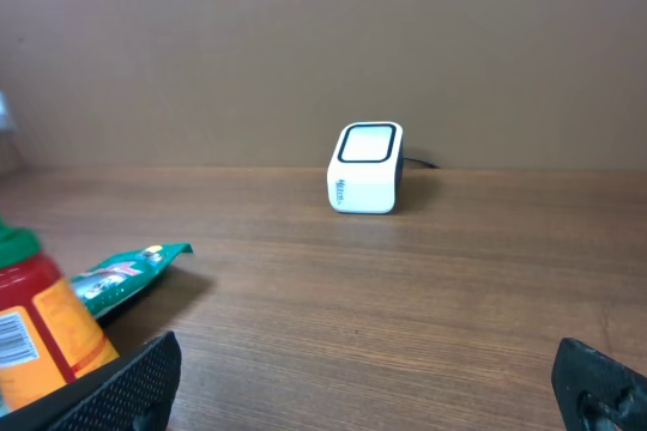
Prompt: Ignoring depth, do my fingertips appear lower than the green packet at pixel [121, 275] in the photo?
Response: Yes.

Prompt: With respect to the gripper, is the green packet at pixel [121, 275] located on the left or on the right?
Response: Left.

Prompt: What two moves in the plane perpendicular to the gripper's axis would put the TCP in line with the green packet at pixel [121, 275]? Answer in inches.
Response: Left by 9.3 inches, down by 5.4 inches.

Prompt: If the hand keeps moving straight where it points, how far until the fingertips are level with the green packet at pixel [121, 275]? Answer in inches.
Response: ~9.4 inches.

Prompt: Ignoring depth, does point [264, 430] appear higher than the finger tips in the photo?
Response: No.

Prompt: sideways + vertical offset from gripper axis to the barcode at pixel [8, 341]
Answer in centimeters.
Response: Left by 20.6 centimeters, down by 8.8 centimeters.

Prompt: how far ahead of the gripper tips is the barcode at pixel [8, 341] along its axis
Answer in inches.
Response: ~3.8 inches.

